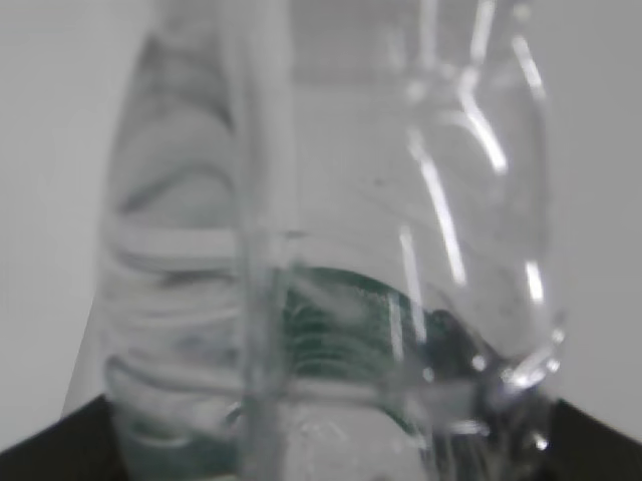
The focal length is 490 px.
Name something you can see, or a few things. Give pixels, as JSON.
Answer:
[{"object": "bottle", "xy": [331, 280]}]

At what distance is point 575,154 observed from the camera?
0.331m

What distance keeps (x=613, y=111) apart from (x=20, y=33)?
431 mm

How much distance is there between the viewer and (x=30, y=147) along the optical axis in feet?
1.404

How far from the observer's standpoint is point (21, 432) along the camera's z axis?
1.379 feet

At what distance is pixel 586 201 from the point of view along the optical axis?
0.327m

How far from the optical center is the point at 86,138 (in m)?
0.437

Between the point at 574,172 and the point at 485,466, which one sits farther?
the point at 574,172

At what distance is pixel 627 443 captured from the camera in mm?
67

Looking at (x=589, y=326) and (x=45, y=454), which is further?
(x=589, y=326)

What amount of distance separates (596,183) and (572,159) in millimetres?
22

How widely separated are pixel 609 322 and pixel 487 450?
289 mm

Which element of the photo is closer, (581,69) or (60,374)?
(581,69)

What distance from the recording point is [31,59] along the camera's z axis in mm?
393

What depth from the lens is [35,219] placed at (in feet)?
1.463

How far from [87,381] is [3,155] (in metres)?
0.228

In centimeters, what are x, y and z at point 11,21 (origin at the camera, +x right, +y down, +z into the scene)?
(-23.5, -15.2, 37.2)

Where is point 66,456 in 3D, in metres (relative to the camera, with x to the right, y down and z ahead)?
(-0.033, 0.030, 0.063)
